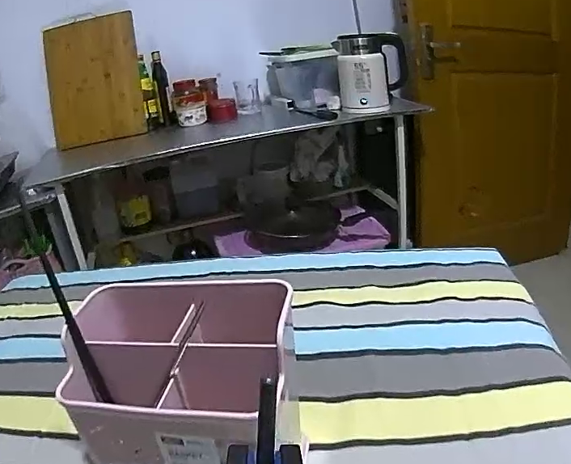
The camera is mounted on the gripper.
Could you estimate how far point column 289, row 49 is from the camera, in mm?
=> Approx. 1571 millimetres.
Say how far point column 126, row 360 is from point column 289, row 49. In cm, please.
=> Approx. 144.4 centimetres.
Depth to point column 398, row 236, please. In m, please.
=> Approx. 1.636 metres.
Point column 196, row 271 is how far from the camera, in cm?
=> Approx. 67.5 centimetres.
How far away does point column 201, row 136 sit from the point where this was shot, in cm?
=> Approx. 140.2 centimetres.
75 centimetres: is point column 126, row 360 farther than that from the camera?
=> No.
